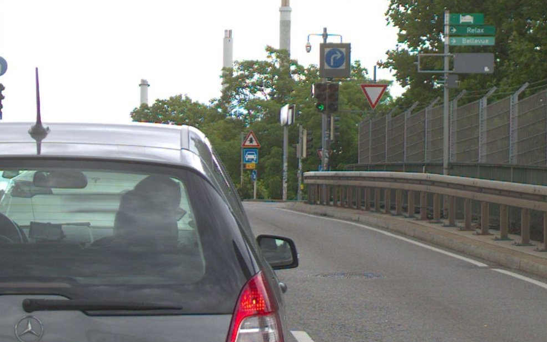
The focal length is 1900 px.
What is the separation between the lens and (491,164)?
31.6 metres

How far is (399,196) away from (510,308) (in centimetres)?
2411

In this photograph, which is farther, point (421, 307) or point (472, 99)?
point (472, 99)

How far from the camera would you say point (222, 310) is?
5.73 m

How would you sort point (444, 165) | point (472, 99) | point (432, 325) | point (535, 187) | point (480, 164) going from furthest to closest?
1. point (472, 99)
2. point (444, 165)
3. point (480, 164)
4. point (535, 187)
5. point (432, 325)

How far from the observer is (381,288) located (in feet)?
63.3

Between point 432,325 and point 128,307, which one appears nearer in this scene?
point 128,307

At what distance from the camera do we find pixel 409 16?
4423 cm

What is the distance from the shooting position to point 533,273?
21969 millimetres

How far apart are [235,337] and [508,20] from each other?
34172 mm

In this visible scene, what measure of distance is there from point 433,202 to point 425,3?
694 cm

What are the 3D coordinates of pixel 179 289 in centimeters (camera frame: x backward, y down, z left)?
(-582, 36, 29)

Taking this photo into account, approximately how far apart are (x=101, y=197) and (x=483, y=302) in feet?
40.8

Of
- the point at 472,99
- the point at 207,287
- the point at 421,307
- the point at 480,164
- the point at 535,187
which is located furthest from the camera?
the point at 472,99

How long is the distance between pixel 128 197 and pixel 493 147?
27.4 meters

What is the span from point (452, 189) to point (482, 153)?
10.5ft

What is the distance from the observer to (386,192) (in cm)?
4345

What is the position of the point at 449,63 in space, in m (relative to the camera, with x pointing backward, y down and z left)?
(-41.40, -2.30, -3.81)

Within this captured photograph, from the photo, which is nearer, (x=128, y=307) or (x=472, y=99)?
(x=128, y=307)

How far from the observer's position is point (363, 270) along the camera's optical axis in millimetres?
21825

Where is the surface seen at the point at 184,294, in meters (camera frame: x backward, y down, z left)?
(-5.91, 0.38, 0.28)

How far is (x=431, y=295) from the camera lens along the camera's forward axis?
18.7 meters

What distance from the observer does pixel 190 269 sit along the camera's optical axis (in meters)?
6.09
